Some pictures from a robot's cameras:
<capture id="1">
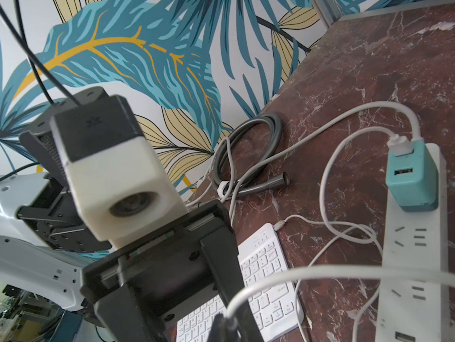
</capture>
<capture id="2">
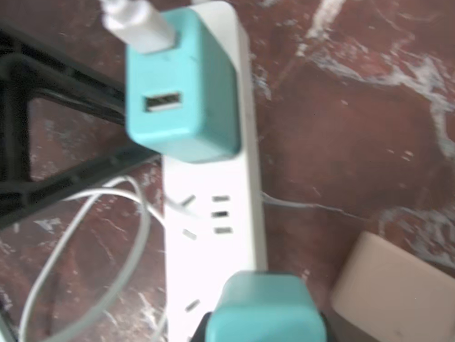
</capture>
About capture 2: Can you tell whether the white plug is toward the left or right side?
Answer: Left.
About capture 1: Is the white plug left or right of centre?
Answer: Right.
